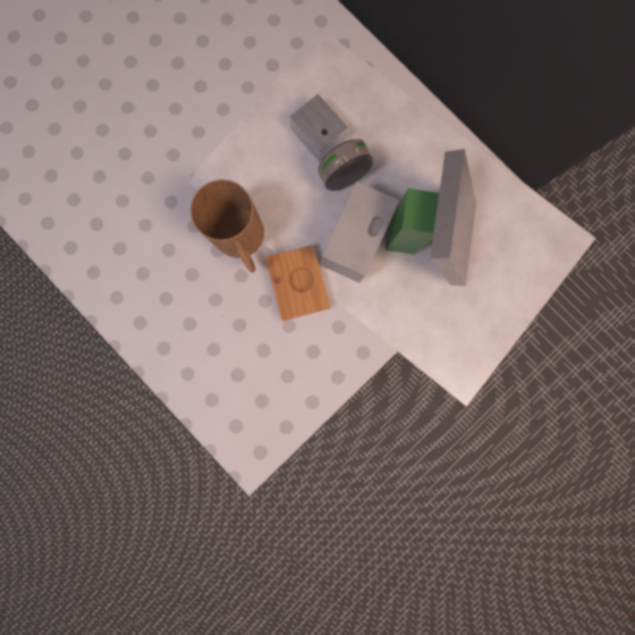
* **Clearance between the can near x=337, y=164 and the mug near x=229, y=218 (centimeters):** 11.3
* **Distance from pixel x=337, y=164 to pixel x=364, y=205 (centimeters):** 7.0
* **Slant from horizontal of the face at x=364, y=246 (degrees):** 0
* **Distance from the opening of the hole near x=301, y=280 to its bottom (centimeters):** 1.0
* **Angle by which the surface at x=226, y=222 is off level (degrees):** 1
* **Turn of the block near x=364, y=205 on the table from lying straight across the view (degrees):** 65
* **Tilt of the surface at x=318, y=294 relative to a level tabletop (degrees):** 0
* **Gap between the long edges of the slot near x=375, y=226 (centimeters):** 1.7
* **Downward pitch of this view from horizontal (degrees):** 87
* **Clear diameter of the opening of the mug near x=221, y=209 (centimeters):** 8.3
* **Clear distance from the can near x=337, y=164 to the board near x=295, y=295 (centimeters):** 8.9
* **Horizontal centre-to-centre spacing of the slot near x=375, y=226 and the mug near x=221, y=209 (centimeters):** 21.8
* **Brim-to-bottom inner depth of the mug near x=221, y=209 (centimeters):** 9.9
